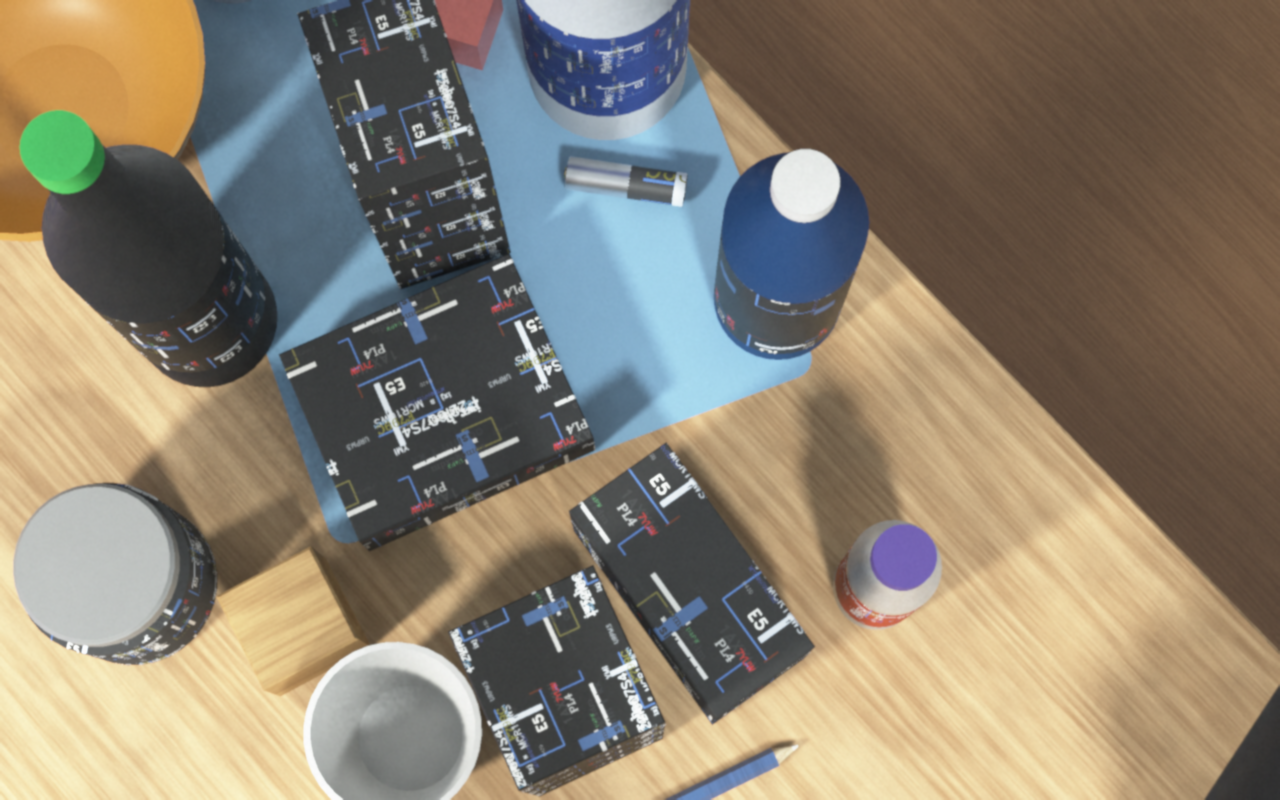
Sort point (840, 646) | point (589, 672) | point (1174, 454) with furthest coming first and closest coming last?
1. point (1174, 454)
2. point (840, 646)
3. point (589, 672)

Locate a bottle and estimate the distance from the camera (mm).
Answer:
(788, 253), 987 mm

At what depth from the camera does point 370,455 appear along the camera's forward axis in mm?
1101

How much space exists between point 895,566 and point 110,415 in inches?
17.14

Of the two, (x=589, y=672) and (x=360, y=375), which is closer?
(x=589, y=672)

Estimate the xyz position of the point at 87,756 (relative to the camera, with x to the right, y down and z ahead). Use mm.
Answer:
(-287, 185, 1114)

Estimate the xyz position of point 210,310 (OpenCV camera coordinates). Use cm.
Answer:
(-20.6, -4.3, 103.0)

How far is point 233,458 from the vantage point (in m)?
1.144

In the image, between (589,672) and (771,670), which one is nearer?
(589,672)

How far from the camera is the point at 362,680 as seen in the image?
42.43 inches

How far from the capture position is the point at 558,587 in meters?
0.942

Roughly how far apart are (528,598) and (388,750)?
21.0cm

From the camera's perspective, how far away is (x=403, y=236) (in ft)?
3.514

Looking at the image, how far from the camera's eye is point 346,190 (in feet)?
3.847

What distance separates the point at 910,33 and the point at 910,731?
909 millimetres

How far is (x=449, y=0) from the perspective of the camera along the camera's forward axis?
3.787 feet

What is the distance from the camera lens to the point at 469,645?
0.937 m

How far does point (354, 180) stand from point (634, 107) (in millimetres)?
196
